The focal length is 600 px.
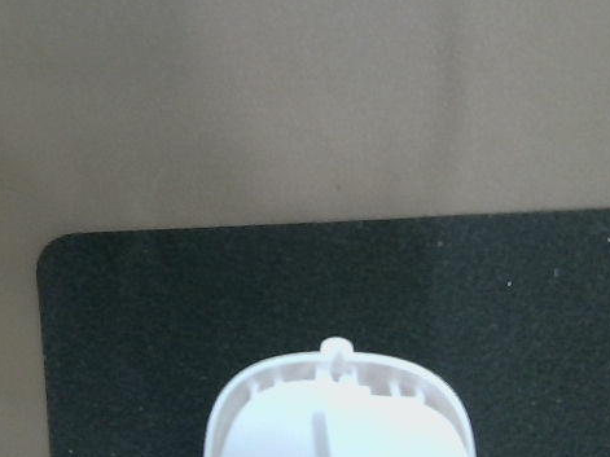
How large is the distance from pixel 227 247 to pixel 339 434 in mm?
63

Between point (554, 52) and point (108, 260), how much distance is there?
14.2 cm

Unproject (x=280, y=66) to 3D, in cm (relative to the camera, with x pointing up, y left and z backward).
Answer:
(4.6, 0.7, -17.1)

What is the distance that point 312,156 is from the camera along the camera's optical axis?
17.4 cm

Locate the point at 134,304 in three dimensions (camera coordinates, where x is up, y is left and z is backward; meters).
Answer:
(-0.022, 0.050, -0.174)

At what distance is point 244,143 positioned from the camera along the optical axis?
172 mm

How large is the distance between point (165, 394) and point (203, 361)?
0.59 inches

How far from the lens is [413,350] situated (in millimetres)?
180

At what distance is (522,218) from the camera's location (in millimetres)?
179

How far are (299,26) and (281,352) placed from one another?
9.4 centimetres

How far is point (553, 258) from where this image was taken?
180 mm

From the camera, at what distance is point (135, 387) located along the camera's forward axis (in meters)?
0.176

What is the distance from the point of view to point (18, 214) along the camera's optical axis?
0.557ft

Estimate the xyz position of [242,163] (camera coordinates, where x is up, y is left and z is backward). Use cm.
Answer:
(1.9, 1.8, -17.3)

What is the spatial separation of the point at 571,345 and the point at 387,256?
0.062m

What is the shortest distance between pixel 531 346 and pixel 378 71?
9.3 cm

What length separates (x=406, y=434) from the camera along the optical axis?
0.147m

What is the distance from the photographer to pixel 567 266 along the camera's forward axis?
18.1 cm
